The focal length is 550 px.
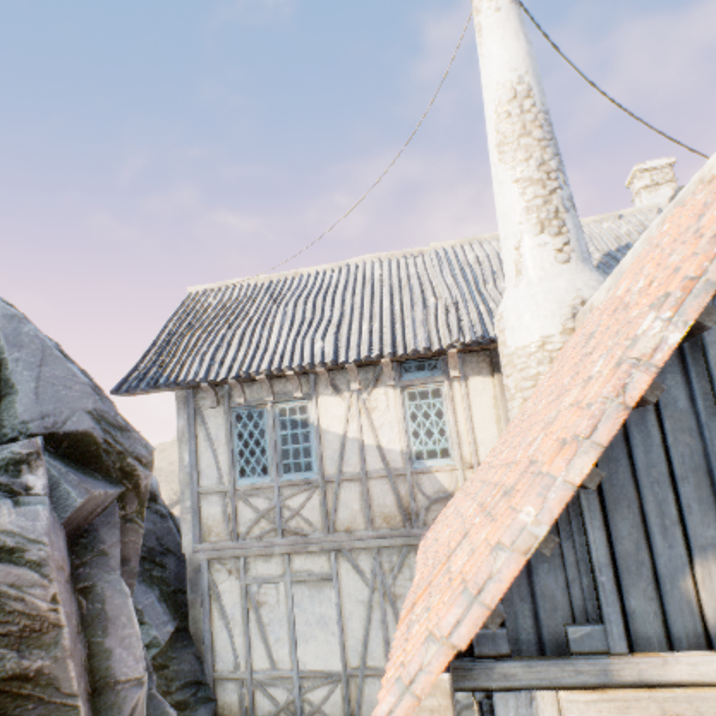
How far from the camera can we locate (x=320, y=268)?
1291 cm

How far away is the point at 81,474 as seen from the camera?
5809 mm

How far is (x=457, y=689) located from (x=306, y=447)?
22.7 ft

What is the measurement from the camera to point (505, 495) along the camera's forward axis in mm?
3115

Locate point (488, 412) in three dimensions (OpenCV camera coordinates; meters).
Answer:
(2.05, 0.89, 8.96)

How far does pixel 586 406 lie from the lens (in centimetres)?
250

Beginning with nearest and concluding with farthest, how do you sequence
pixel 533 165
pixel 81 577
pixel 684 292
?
pixel 684 292, pixel 81 577, pixel 533 165

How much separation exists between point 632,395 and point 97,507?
18.7 ft

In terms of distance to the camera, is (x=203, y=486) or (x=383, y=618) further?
(x=203, y=486)

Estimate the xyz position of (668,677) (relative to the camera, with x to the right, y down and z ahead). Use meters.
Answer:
(1.28, 1.33, 2.37)

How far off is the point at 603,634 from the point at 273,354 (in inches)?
297

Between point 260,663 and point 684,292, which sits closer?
point 684,292

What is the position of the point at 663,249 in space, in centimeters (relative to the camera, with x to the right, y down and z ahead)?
(201, -71, 381)

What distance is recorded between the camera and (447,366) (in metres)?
9.17

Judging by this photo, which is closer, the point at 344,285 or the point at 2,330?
the point at 2,330

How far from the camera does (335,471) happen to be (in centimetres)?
911

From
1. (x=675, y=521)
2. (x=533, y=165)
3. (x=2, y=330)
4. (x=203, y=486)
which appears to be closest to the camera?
(x=675, y=521)

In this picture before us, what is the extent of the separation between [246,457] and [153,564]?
7.78 feet

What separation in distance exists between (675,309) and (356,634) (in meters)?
7.87

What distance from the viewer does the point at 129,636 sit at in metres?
5.64

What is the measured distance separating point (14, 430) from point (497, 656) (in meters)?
5.28

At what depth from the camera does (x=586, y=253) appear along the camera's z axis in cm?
832

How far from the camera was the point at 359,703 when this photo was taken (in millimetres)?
8353
